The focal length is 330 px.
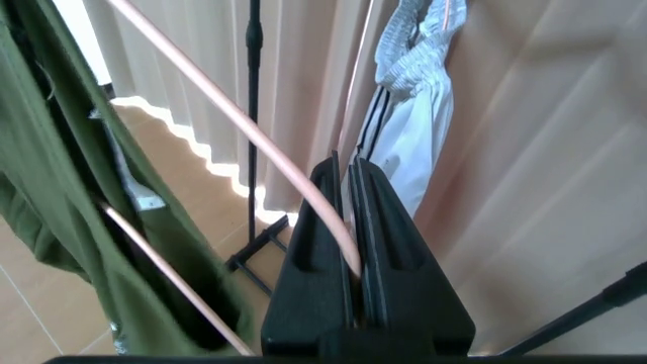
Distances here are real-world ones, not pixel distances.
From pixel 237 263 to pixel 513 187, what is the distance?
0.875 meters

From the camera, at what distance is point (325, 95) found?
2.825ft

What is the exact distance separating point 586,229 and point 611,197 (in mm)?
84

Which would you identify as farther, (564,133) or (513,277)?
(513,277)

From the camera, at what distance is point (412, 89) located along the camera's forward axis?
33.0 cm

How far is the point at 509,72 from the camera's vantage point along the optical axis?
0.487 metres

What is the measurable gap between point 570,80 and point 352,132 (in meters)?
0.492

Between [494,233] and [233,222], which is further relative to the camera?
[233,222]

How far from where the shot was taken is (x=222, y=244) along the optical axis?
1.197 metres

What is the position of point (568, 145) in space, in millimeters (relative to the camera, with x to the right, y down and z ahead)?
(386, -58, 505)

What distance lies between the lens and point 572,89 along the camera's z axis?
453 mm

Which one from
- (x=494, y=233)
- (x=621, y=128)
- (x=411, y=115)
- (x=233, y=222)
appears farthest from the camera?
(x=233, y=222)

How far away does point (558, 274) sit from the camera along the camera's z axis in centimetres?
67.7

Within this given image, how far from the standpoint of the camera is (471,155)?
62.1 centimetres

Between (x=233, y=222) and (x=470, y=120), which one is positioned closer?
(x=470, y=120)

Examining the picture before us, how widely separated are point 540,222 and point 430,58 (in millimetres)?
480

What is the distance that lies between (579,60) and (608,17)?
54 millimetres

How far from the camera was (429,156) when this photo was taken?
1.008 ft

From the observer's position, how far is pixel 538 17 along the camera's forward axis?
0.423 meters

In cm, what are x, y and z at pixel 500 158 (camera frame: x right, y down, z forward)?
(32.6, -4.4, 59.1)

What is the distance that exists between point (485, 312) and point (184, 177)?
1185 mm

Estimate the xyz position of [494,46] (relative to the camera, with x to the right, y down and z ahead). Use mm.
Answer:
(254, -199, 475)

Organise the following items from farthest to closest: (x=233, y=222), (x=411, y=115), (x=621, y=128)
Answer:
(x=233, y=222)
(x=621, y=128)
(x=411, y=115)
